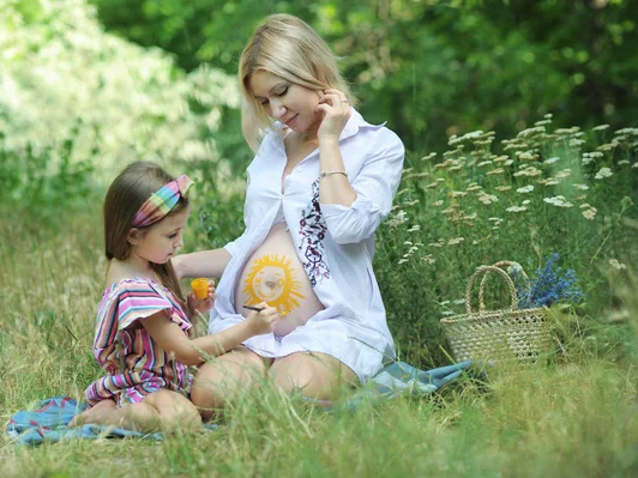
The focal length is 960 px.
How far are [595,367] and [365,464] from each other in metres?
1.06

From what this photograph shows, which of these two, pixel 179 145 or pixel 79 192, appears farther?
pixel 179 145

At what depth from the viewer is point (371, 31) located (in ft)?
32.4

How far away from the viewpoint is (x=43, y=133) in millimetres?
9340

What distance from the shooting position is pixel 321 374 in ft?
11.1

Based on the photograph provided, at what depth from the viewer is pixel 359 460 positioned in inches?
99.5

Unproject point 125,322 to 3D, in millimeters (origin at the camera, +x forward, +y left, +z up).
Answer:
(3271, 663, -287)

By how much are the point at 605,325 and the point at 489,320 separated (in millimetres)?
592

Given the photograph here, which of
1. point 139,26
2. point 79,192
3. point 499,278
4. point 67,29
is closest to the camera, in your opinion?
point 499,278

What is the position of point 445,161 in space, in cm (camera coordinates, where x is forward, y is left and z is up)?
(448, -59, 36)

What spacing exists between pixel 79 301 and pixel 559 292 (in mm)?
2390

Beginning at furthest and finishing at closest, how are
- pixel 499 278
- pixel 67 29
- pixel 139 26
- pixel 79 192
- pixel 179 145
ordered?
pixel 139 26 > pixel 67 29 > pixel 179 145 > pixel 79 192 > pixel 499 278

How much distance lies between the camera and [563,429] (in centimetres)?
264

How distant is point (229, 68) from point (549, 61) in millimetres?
3240

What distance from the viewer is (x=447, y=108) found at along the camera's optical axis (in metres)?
9.97

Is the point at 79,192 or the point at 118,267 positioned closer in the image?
the point at 118,267

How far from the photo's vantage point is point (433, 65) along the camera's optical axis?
9.42 meters

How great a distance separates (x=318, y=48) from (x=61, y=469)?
1845 millimetres

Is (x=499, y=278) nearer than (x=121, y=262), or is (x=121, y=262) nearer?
(x=121, y=262)

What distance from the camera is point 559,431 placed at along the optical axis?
2664mm

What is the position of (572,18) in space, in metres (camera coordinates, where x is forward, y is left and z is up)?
(8.34, -2.20, 1.91)

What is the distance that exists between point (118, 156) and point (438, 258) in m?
5.74

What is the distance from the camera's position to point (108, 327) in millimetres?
3369
